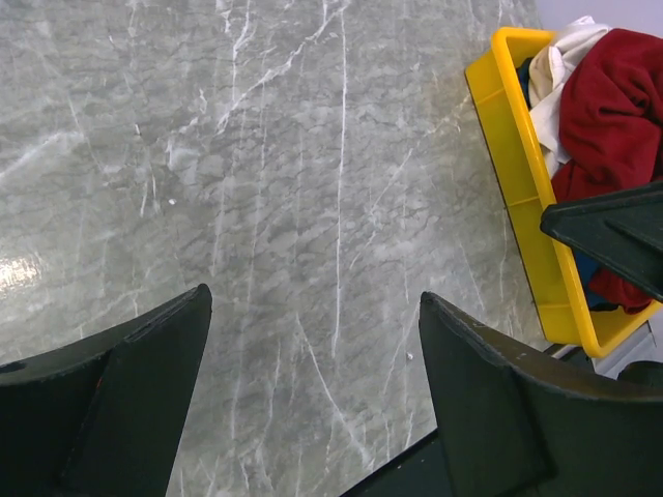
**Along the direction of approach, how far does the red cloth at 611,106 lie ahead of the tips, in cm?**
28.3 centimeters

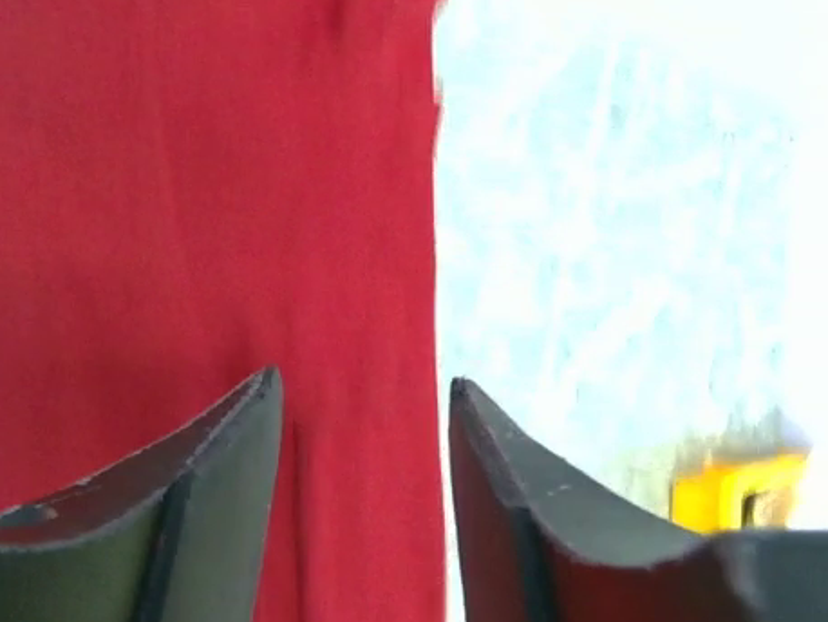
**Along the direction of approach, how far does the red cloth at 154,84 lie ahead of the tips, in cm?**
19.2 centimeters

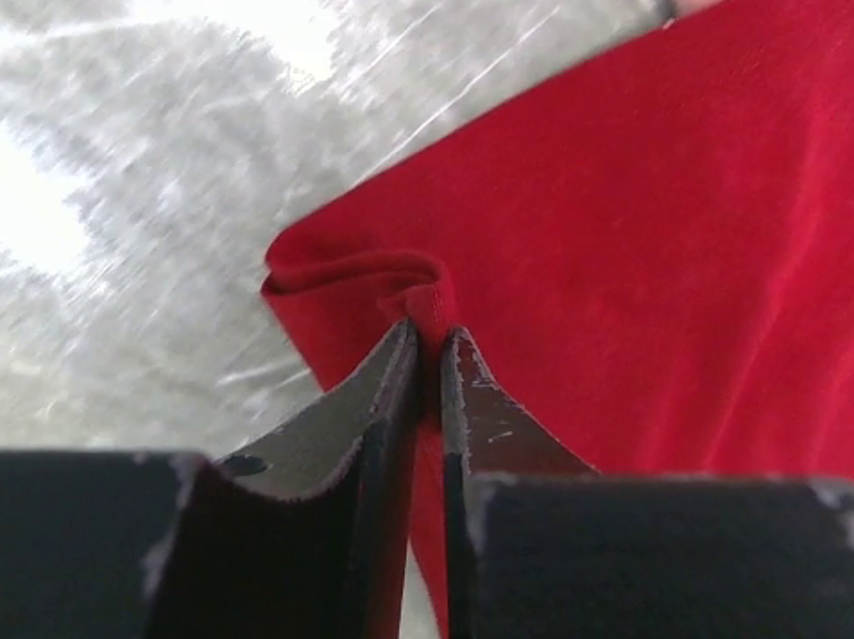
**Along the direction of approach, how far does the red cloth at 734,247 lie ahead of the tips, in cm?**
6.7 centimeters

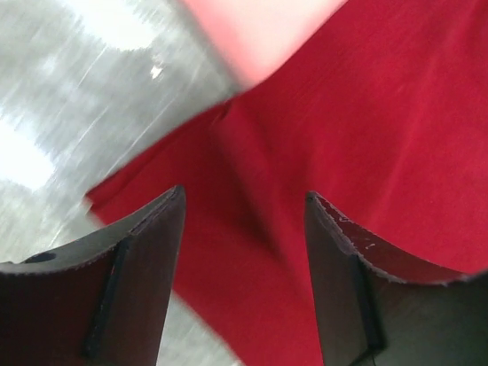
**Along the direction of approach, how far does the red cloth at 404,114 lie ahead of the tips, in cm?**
9.8 centimeters

